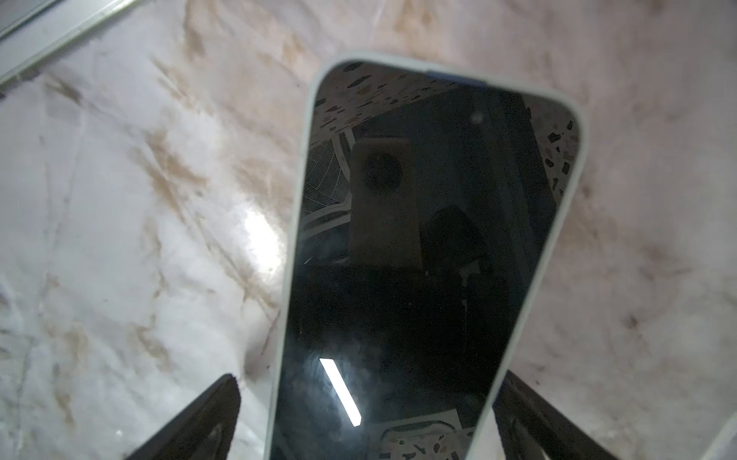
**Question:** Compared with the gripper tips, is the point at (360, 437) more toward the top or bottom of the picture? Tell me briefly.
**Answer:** The point at (360, 437) is closer to the bottom edge than the gripper tips.

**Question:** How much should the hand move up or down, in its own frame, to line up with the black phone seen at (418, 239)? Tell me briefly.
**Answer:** Move the gripper 0.052 m up.

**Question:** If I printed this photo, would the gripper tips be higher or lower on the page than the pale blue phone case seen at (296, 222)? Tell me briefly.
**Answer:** The gripper tips are lower in the photo.

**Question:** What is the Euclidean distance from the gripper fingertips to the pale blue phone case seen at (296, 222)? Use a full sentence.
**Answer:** The distance separating the pale blue phone case seen at (296, 222) from the fingertips is 0.061 m.

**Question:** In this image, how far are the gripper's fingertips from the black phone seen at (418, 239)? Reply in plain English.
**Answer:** Distance from the fingertips to the black phone seen at (418, 239): 0.056 m.

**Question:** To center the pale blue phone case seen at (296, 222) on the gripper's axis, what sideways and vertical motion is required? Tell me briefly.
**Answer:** Move 0.021 m left and 0.054 m up.

